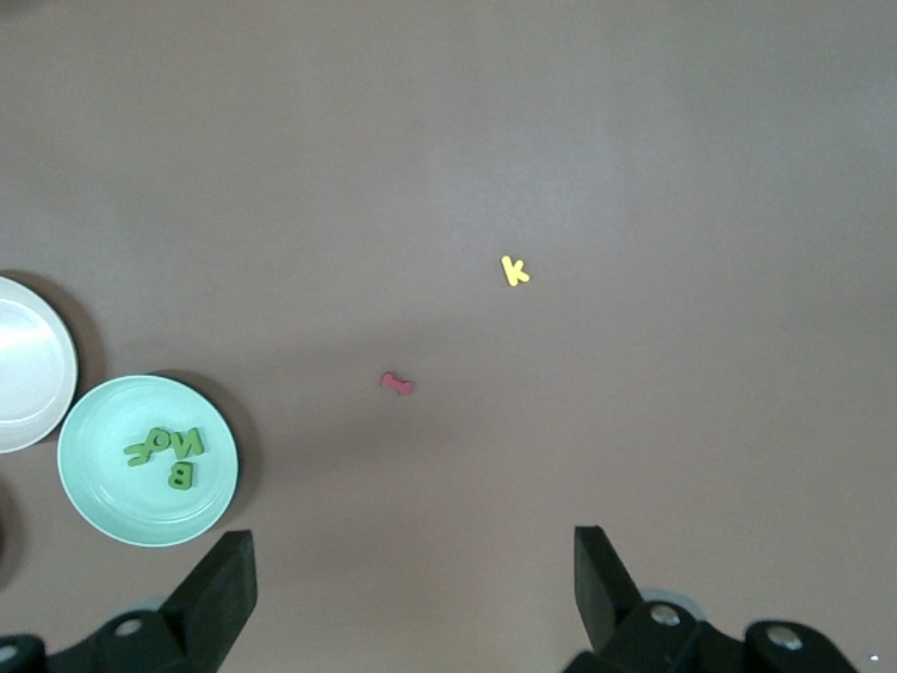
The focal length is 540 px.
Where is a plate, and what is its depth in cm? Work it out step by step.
Pixel: (100, 511)
Endpoints: (58, 461), (237, 461)
Apparent span = 237 - 58 = 179 px
True span ≈ 19.7 cm
Depth = focal length * true span / apparent span = 540 * 19.7 / 179 = 59.4 cm
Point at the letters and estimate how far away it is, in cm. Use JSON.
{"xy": [178, 439], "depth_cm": 60.8}
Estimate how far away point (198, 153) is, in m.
0.574
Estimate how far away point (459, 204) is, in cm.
58.4
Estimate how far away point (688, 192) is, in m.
0.585
